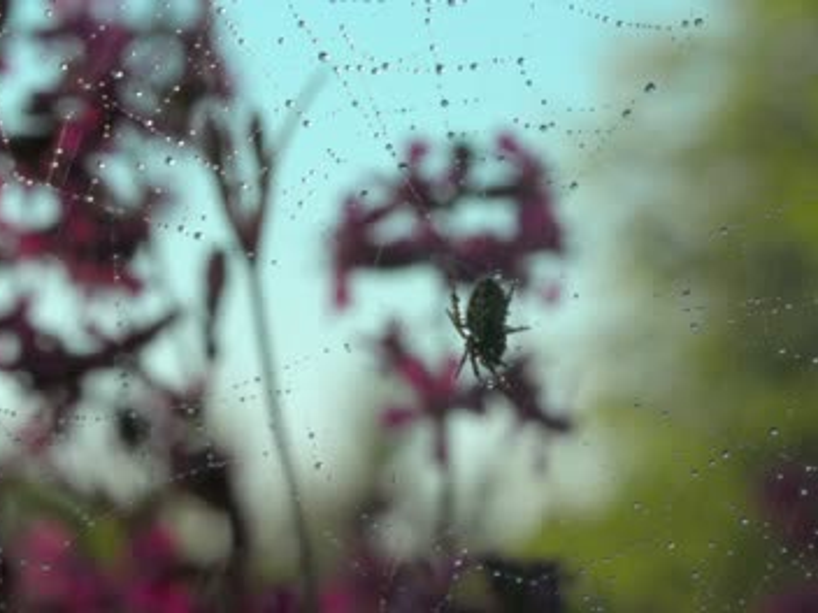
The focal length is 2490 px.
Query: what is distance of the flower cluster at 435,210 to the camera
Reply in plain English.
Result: 418 mm, roughly.
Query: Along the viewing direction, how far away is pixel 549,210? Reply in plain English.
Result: Pixel 549,210 sits about 425 mm away.
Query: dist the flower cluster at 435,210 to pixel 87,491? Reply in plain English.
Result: Estimated: 77 mm.
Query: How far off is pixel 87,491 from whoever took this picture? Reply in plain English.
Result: I'd estimate 426 mm.
